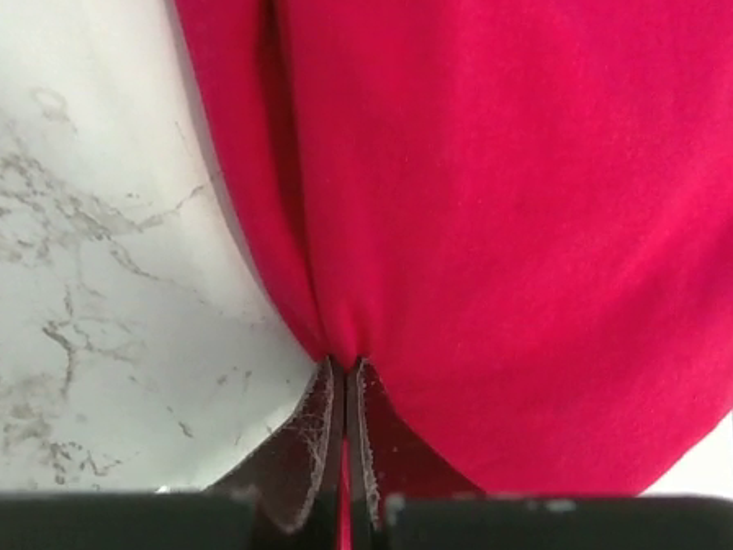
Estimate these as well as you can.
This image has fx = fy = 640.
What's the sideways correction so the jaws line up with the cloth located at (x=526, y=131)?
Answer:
About 0.046 meters right.
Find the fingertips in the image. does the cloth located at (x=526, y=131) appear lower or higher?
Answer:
The cloth located at (x=526, y=131) is higher in the image.
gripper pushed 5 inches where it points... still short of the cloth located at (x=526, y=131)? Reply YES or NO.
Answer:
NO
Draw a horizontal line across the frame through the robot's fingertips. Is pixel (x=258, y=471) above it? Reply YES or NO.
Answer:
NO.
